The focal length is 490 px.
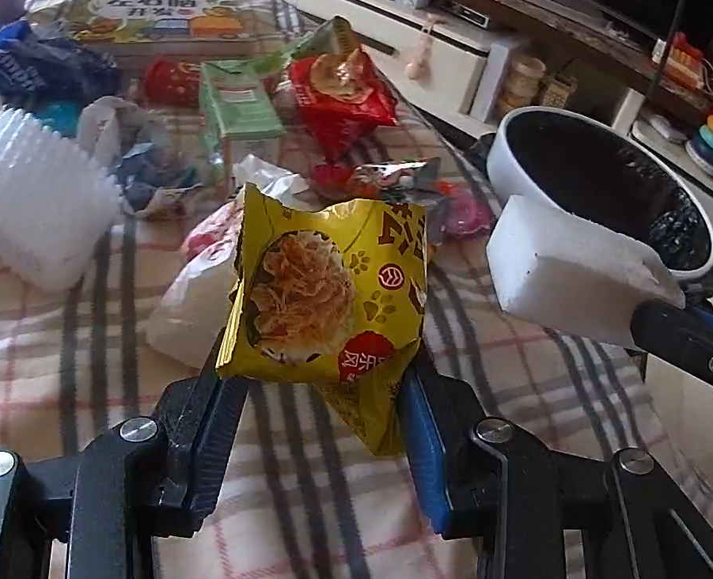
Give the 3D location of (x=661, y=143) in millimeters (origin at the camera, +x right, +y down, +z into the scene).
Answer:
(754, -321, 987)

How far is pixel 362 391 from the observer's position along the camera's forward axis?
114 millimetres

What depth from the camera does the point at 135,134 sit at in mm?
221

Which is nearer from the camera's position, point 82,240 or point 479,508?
point 479,508

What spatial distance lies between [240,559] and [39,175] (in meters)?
0.165

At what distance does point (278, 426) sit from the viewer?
0.182 meters

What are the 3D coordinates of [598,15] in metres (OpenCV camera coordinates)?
(0.680, -0.706, 1.054)

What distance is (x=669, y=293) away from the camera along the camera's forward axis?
0.164m

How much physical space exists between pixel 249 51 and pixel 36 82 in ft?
0.556

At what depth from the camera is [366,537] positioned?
16.3cm

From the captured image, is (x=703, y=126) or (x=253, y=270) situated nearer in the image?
(x=253, y=270)

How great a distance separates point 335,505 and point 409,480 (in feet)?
0.100

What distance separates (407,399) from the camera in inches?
3.99

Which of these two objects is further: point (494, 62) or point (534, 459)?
point (494, 62)

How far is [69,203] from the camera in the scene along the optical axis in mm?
175

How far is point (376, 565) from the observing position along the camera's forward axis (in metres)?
0.155

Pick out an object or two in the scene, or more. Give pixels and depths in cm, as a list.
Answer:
- white plastic bag (196, 306): 17.9 cm
- green carton (240, 100): 24.6 cm
- blue wrapper (46, 65): 24.9 cm
- foam block (576, 274): 15.6 cm
- yellow snack wrapper (331, 290): 10.4 cm
- red snack bag (347, 92): 29.7 cm
